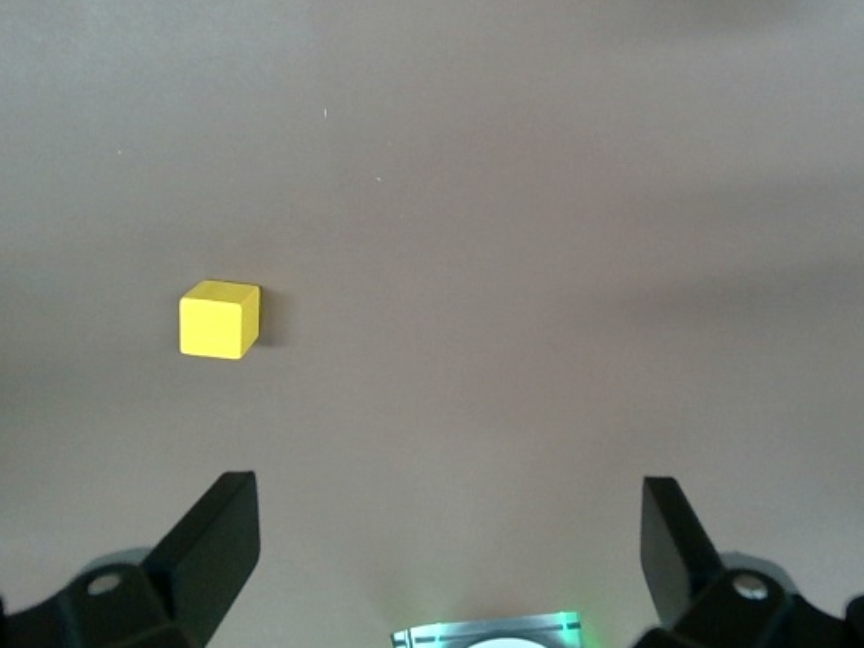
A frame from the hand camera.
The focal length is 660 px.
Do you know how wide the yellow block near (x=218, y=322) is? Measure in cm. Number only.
6.6
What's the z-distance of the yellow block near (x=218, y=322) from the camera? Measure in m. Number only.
0.523
